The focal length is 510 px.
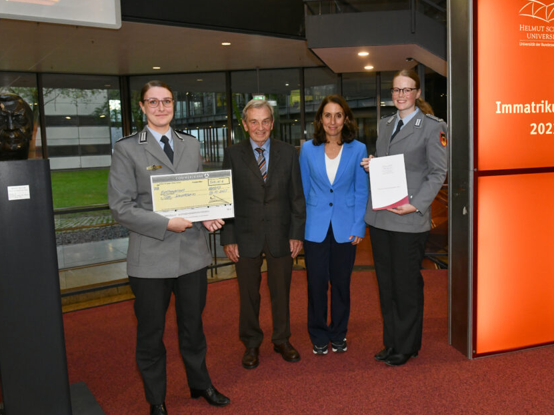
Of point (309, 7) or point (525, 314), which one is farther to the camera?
point (309, 7)

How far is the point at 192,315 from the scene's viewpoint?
2.69 m

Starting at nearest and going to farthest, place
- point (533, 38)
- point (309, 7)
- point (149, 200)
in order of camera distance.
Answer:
point (149, 200) → point (533, 38) → point (309, 7)

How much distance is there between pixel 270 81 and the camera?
11.5 m

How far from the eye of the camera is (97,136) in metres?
11.8

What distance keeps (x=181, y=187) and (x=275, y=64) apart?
8818mm

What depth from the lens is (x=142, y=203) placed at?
2.53 m

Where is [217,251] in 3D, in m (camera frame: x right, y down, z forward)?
(-0.85, 0.63, 7.38)

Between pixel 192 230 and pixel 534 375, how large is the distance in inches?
86.1

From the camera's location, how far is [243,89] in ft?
38.4

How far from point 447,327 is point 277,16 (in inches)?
230

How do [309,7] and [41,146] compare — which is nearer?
[309,7]

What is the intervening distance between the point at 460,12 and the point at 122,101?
33.2 feet

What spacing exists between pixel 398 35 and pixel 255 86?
544 cm

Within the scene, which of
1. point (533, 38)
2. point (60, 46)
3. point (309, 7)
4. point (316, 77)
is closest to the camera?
point (533, 38)

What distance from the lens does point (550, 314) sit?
11.0ft

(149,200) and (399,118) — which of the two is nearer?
(149,200)

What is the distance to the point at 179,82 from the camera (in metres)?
11.8

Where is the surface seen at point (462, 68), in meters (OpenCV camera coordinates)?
(1.14, -0.86, 3.08)

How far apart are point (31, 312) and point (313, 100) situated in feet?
30.9

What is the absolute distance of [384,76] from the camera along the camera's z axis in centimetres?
1039

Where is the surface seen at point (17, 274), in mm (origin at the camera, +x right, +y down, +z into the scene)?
(-1240, 319, 2498)

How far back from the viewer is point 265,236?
3.15m
